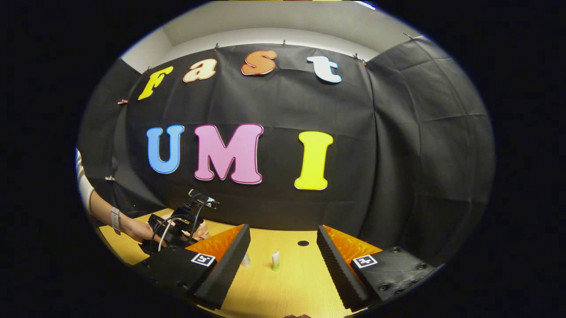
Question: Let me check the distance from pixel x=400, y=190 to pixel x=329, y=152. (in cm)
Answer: 42.7 centimetres

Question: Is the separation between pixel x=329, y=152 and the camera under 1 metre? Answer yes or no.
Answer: yes

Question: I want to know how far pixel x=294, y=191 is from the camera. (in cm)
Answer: 65.5 centimetres

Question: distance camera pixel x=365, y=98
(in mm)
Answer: 662 millimetres

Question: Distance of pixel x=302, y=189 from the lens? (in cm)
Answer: 65.5 centimetres

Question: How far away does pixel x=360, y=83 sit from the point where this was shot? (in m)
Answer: 0.664 metres

